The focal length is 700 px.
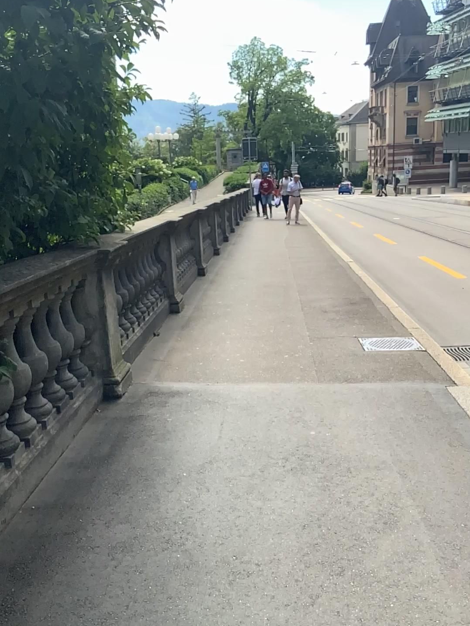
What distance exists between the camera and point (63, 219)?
4.21m

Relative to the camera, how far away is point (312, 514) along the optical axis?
3094mm

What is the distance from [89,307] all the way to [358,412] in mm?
1840

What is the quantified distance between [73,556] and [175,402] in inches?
75.3

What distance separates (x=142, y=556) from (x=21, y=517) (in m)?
0.64

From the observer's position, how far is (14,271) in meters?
3.24

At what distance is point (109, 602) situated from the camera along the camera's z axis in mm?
2452

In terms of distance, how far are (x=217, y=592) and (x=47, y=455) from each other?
1.41m

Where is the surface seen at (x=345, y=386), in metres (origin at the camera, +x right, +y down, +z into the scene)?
(0.78, 0.52, 4.90)

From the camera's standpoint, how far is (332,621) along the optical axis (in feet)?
7.65

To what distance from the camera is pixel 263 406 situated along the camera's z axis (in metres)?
4.53

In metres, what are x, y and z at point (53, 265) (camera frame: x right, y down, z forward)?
(-0.95, -0.25, 3.67)

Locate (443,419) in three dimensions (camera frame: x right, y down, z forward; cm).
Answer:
(128, 65, 424)

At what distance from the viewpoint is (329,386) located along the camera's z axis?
489 centimetres

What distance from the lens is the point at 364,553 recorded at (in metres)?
2.76

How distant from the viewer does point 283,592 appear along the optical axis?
2507 millimetres
